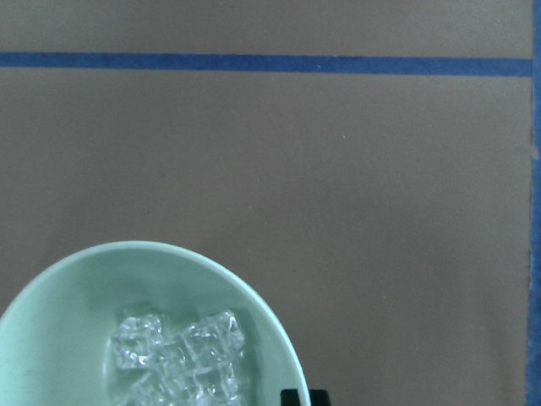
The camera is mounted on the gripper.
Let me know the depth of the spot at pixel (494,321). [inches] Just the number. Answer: 7.5
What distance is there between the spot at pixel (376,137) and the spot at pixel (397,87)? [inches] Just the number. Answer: 1.2
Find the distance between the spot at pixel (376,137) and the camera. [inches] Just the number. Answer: 8.2
